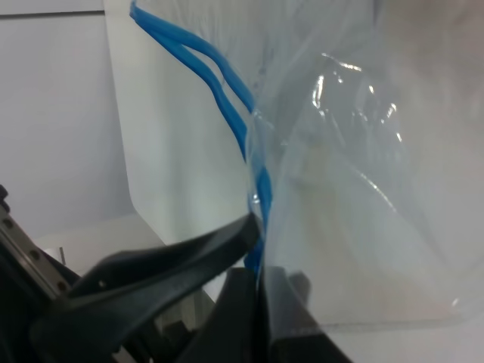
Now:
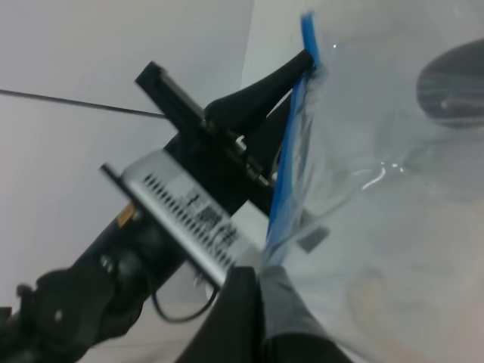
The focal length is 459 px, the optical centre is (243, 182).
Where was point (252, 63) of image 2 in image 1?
out of view
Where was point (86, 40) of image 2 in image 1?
out of view
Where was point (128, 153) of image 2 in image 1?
out of view
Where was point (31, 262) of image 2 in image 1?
out of view
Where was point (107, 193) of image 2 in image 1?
out of view
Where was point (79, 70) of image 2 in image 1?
out of view
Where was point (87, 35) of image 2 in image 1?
out of view
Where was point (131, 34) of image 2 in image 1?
out of view
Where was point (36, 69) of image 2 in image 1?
out of view
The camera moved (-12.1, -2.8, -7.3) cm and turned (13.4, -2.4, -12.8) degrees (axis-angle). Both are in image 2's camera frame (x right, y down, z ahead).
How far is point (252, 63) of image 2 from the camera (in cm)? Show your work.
In image 1: out of view, so can't triangulate
Depth ≈ 80.6 cm
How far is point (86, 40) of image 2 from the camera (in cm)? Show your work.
In image 1: out of view, so can't triangulate
Depth ≈ 75.1 cm
